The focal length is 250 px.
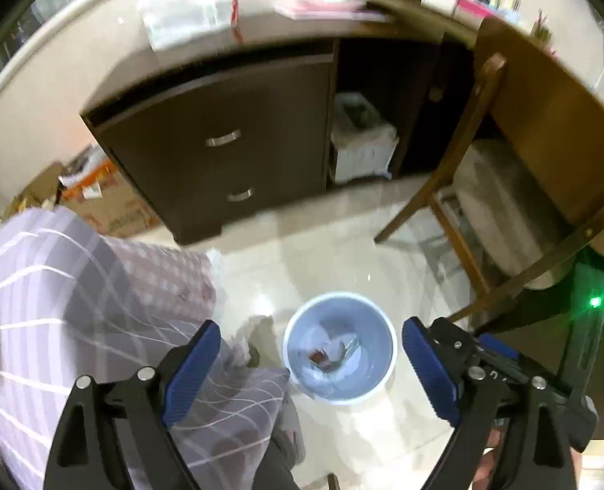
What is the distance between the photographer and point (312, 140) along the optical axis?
2.110ft

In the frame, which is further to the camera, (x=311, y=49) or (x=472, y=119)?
(x=311, y=49)

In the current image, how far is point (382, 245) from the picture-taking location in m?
0.862

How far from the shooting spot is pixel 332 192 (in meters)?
0.962

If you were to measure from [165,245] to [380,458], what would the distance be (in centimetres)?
109.2

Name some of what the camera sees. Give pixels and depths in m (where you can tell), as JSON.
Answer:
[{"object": "pale blue round trash bin", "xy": [379, 344], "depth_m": 0.548}, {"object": "dark brown drawer cabinet", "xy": [227, 146], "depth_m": 0.573}, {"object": "cardboard box", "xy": [114, 211], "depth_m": 0.737}, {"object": "reddish wrapper", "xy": [319, 355], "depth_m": 0.657}, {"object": "wooden chair", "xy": [510, 195], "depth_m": 0.458}, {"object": "green light", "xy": [595, 302]}]

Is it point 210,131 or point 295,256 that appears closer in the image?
point 210,131

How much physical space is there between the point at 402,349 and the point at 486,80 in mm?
755

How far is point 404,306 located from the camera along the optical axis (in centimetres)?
76.4

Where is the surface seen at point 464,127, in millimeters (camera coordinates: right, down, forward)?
(297, -221, 350)

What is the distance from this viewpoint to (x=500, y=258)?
412 mm

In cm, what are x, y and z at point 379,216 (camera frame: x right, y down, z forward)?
(29.7, -11.2, 91.7)

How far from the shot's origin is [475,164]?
0.497 meters

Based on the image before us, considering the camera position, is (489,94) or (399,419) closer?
(489,94)

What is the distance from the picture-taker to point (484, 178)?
47.9cm

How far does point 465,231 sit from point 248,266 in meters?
0.681

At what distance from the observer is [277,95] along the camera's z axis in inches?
18.82

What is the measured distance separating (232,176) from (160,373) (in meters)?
0.670
